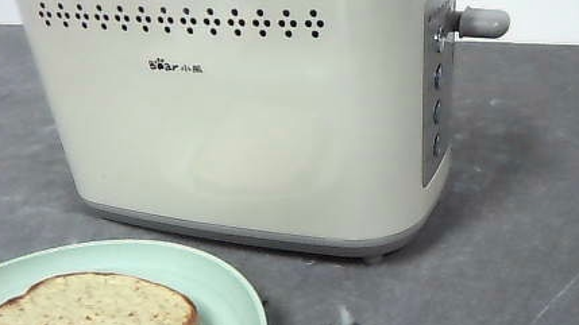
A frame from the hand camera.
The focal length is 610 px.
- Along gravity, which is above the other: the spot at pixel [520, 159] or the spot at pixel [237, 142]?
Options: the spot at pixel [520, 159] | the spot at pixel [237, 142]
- the spot at pixel [237, 142]
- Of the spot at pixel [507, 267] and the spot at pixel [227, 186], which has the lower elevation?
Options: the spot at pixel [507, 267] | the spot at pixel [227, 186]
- the spot at pixel [507, 267]
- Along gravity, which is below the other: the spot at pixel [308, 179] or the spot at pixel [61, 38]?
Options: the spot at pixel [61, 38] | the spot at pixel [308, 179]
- the spot at pixel [308, 179]
